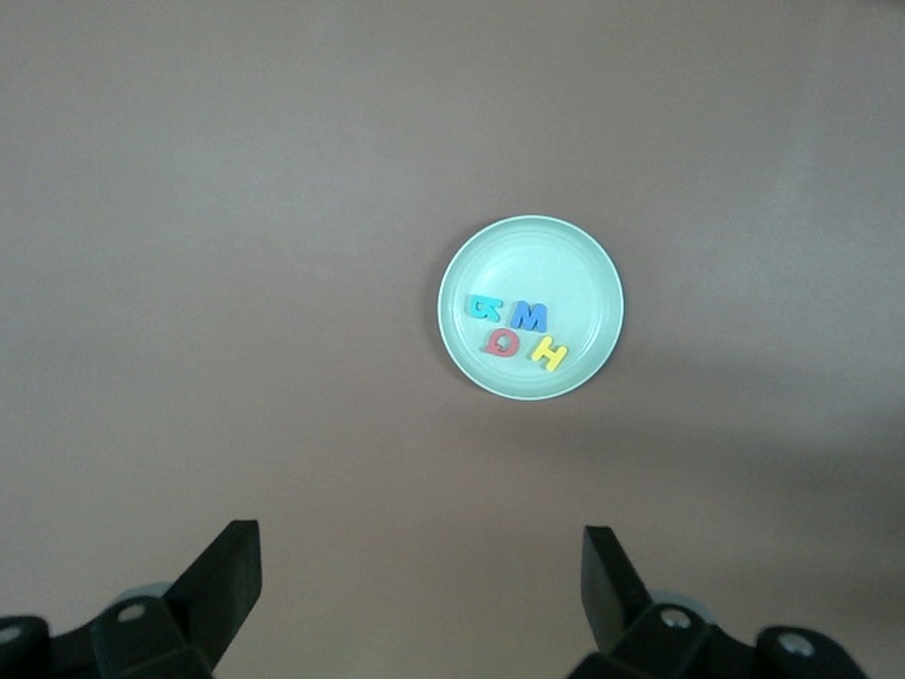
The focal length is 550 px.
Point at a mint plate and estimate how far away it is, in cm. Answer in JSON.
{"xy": [529, 255], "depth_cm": 60.3}
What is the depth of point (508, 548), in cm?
65.9
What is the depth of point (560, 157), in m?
0.59
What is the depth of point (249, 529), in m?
0.15
